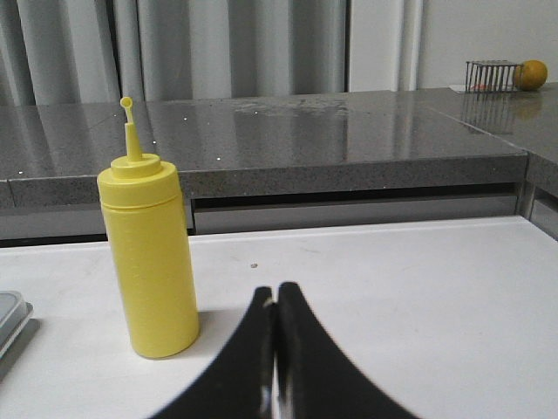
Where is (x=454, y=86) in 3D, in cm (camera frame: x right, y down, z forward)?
(47.6, -30.0, 115.5)

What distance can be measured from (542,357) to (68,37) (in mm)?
1190

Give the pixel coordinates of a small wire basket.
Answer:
[493, 76]

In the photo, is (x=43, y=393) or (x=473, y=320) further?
(x=473, y=320)

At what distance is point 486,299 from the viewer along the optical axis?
17.45 inches

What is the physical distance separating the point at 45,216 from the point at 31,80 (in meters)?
0.719

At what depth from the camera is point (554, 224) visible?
55.7 cm

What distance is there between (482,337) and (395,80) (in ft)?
2.912

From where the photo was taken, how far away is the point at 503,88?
108.6 centimetres

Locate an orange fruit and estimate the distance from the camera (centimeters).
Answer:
(531, 73), 103.6 centimeters

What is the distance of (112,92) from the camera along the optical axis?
1.138 meters

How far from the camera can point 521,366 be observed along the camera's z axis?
35.8cm

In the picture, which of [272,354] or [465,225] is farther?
[465,225]

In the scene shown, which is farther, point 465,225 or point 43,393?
point 465,225

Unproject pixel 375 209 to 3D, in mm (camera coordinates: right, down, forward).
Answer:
(142, 15, 615)

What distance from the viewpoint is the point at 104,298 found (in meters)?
0.472

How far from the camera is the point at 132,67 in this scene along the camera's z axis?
3.648ft

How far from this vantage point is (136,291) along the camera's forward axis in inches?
14.05

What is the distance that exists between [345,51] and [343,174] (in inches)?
27.28
